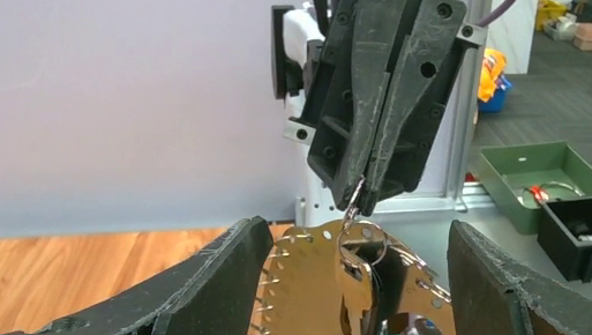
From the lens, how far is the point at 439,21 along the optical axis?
0.761ft

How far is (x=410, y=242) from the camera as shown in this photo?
0.816 metres

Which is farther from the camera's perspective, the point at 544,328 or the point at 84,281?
the point at 84,281

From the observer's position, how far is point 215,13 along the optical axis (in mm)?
765

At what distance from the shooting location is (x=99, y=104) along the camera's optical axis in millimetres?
833

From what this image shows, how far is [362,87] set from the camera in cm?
21.8

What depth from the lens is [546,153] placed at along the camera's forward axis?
0.947m

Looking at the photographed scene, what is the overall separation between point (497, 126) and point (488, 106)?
189mm

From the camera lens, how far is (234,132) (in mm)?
860

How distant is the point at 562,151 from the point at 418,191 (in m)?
0.315

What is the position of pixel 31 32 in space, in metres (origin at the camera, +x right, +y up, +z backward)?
(-0.381, 0.196, -0.776)

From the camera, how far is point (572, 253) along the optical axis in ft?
2.247

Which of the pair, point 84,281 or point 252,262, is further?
point 84,281

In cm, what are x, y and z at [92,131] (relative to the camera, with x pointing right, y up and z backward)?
(-32.6, 5.9, -85.4)

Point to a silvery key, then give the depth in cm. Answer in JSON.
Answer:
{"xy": [358, 296], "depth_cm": 17.8}

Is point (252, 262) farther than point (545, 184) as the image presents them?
No

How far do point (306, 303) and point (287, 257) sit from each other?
19 mm

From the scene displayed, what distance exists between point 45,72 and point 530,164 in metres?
0.871
